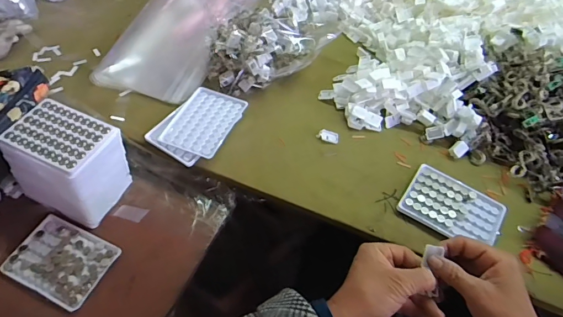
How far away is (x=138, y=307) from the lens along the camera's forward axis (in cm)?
48.5

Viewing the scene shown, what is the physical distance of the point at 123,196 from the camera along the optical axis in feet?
1.963

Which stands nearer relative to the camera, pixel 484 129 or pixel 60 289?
pixel 60 289

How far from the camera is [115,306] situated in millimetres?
487

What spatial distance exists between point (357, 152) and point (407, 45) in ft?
0.836

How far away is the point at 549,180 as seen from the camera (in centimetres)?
57.9

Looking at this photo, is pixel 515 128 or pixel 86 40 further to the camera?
pixel 86 40

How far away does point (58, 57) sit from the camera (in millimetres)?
702

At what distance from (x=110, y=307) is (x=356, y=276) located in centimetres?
31.3

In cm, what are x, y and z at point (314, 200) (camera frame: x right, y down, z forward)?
(4.7, 6.0, 55.4)

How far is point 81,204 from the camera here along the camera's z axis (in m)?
0.522

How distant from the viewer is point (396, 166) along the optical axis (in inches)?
23.84

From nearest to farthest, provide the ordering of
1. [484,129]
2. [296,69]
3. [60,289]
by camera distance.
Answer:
[60,289] < [484,129] < [296,69]

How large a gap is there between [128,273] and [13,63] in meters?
0.458

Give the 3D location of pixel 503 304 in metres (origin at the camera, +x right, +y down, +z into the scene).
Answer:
(0.208, 0.137, 0.366)

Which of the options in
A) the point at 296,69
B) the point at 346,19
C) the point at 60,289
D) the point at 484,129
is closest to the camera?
the point at 60,289

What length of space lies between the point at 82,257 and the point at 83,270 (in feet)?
0.064

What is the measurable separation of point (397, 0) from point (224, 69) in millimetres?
380

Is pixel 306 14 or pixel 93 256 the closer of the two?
pixel 93 256

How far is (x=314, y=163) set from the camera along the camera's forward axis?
59.4 cm

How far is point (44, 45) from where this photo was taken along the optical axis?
2.375 ft

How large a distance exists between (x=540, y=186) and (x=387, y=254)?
1.062 feet

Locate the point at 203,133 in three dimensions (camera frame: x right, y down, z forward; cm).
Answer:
(-12.1, -3.9, 60.4)
